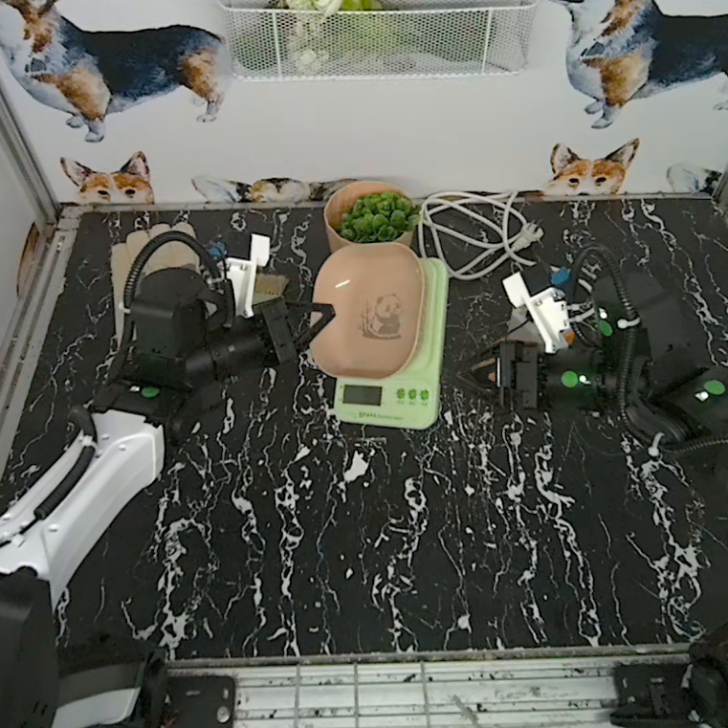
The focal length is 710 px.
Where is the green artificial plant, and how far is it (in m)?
(372, 220), 1.027 m
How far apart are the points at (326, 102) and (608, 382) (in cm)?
66.6
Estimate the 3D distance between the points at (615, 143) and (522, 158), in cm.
15.5
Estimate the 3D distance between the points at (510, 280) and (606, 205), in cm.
59.9
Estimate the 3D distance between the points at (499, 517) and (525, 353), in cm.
31.5
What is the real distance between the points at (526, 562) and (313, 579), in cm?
25.6
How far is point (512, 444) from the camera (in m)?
0.956
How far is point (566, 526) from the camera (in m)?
0.882
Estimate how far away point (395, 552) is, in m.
0.867
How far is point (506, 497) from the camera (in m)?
0.906
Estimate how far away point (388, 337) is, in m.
0.762
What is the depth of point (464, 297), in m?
1.118
